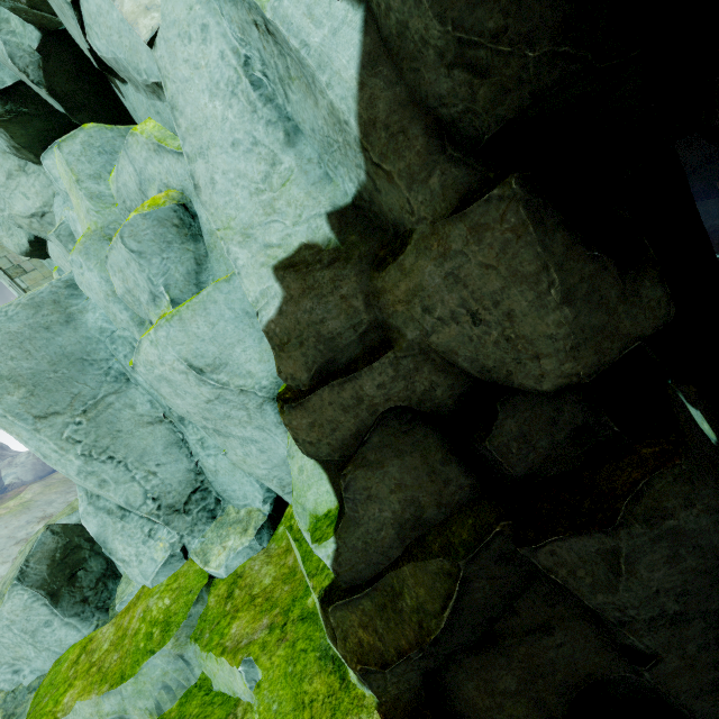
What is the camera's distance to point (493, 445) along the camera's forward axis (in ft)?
9.77

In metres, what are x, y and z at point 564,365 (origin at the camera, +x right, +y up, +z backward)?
(1.47, -0.04, -2.59)

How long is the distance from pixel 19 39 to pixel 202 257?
3865 millimetres

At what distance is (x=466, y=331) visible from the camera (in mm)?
2709

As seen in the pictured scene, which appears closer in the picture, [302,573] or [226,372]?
[226,372]

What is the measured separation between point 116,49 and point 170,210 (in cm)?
151

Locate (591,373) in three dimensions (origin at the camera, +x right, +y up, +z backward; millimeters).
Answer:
(1652, -100, -2561)

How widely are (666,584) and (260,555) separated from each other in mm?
4992

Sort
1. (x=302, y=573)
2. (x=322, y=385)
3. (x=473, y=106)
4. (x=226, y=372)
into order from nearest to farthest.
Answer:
1. (x=473, y=106)
2. (x=322, y=385)
3. (x=226, y=372)
4. (x=302, y=573)

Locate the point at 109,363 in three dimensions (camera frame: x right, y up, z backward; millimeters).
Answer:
(-4058, -64, -5836)

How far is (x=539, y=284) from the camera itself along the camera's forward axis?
2352mm

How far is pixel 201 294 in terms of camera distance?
13.7ft

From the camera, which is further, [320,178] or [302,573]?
[302,573]

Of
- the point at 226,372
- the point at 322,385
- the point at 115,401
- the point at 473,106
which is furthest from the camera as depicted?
the point at 115,401

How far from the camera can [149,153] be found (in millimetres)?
4441

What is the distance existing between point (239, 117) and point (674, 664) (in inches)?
215

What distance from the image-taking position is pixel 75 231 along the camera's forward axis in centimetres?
668

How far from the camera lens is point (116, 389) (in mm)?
5805

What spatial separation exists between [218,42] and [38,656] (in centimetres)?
929

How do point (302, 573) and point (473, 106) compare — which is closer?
point (473, 106)

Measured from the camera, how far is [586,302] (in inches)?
94.2

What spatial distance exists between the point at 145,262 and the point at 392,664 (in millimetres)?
5001

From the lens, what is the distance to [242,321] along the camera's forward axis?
429 cm
